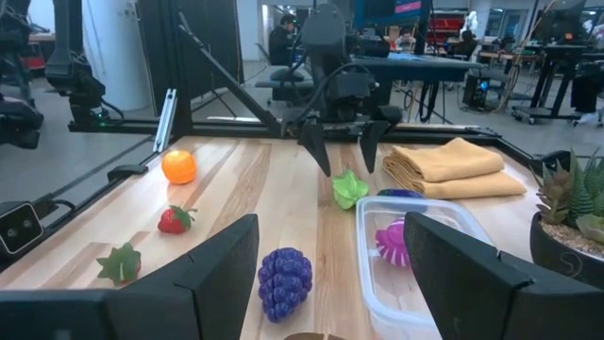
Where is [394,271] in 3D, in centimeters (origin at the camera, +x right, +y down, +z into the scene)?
(9.7, 10.5, 32.5)

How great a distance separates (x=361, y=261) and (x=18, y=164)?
3.506 meters

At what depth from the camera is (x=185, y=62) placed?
66.9cm

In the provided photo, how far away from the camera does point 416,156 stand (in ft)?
1.690

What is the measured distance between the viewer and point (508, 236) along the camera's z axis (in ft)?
1.267

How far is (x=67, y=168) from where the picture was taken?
2.616 metres

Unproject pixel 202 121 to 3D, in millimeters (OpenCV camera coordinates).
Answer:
(-249, -126, 760)

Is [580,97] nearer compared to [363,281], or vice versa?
[363,281]

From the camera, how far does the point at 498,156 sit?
0.537 metres

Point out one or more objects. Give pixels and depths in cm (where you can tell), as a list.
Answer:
- tupperware (377, 275)
- grapes (284, 282): 25.7 cm
- orange (177, 167): 48.5 cm

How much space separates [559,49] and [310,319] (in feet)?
15.329

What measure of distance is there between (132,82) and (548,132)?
5020 millimetres

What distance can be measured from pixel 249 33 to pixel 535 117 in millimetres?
3841

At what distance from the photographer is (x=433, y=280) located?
0.086 m

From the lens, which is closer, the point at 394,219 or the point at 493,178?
the point at 394,219

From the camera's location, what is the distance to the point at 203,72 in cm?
72.9

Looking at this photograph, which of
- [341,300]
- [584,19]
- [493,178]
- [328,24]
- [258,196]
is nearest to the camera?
[341,300]

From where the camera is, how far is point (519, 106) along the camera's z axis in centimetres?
401.7
